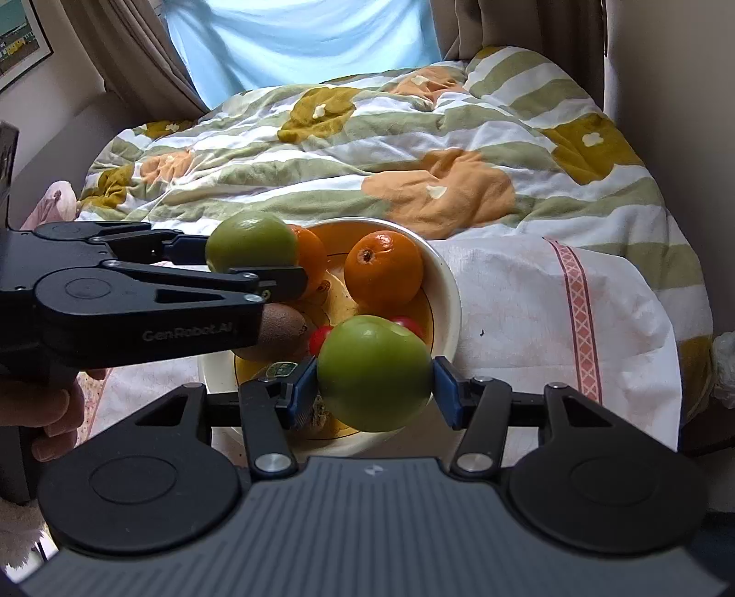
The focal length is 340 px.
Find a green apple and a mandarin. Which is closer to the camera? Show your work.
Green apple: at (373, 368), depth ≈ 11.7 cm
Mandarin: at (384, 268), depth ≈ 23.1 cm
Compare the depths: 11.7 < 23.1
Closer: green apple
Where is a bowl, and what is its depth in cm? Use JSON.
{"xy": [437, 309], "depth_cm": 24.0}
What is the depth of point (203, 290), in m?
0.115
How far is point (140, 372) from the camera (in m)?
0.290
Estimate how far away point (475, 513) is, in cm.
4.3
